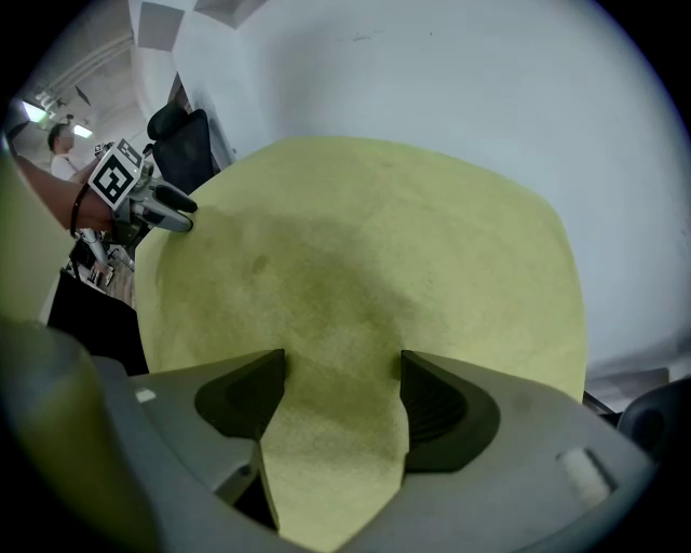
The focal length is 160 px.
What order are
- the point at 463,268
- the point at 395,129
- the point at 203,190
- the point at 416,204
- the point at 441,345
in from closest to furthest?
the point at 441,345, the point at 463,268, the point at 416,204, the point at 203,190, the point at 395,129

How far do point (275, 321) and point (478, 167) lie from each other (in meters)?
0.455

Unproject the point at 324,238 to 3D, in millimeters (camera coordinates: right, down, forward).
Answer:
(-22, -40, 174)

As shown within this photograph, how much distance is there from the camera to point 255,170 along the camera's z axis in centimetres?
31.6

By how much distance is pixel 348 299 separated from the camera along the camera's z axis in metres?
0.134

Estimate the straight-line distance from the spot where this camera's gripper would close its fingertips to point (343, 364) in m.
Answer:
0.013

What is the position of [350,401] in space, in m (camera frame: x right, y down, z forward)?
(0.004, 0.086, 0.095)

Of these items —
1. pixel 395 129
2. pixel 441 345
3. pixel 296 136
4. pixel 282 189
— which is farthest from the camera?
pixel 296 136

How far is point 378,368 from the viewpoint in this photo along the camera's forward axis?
10.5 centimetres

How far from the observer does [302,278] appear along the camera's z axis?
5.89 inches

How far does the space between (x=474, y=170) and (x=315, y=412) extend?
1.469ft

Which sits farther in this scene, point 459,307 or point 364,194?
point 364,194

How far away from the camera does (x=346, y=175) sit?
247mm

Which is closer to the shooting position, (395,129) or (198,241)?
(198,241)

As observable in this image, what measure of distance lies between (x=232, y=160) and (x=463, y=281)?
0.949 m

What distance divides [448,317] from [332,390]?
0.105 metres

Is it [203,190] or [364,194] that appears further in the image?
[203,190]

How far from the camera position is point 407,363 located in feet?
0.246

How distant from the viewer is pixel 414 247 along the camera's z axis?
0.509 ft

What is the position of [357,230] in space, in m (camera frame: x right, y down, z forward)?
(0.014, -0.048, 0.175)

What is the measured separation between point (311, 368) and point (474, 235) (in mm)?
212

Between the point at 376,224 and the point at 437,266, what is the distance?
0.080 metres

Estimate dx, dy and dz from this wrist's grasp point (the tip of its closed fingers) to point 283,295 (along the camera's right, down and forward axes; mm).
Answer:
(-49, -34, 35)

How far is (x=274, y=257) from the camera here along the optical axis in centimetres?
16.6

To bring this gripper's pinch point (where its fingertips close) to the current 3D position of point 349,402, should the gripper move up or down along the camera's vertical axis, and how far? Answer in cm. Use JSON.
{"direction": "down", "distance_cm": 3.3}

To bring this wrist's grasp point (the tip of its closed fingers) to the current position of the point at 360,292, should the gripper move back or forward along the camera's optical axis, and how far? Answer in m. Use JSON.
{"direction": "forward", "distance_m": 0.030}

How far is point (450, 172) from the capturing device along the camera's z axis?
240mm
